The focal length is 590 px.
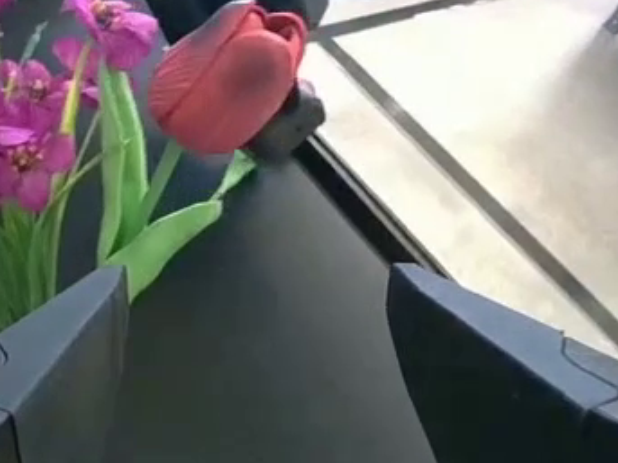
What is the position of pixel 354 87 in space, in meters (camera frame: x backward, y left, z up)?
(-2.027, -0.148, 0.495)

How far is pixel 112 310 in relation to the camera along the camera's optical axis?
0.087 meters

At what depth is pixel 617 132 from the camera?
2.268 meters

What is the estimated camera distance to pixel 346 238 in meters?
0.553

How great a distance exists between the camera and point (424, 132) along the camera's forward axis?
198.5 cm

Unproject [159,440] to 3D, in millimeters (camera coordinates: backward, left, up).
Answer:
(-401, 104, -144)

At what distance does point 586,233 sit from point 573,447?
6.612ft

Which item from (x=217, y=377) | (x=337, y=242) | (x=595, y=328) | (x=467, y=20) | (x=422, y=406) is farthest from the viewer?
(x=467, y=20)

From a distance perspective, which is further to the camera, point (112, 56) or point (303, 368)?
point (303, 368)

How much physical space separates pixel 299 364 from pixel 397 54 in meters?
1.928

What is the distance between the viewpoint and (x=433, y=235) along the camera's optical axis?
5.664ft

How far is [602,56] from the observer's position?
2.550 metres

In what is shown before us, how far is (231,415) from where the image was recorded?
42.7 centimetres

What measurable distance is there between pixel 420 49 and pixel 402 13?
0.229 m

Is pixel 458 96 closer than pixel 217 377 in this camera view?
No

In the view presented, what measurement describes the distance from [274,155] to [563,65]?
7.572 feet

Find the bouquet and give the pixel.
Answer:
[134, 191]

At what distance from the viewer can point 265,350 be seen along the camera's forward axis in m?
0.464
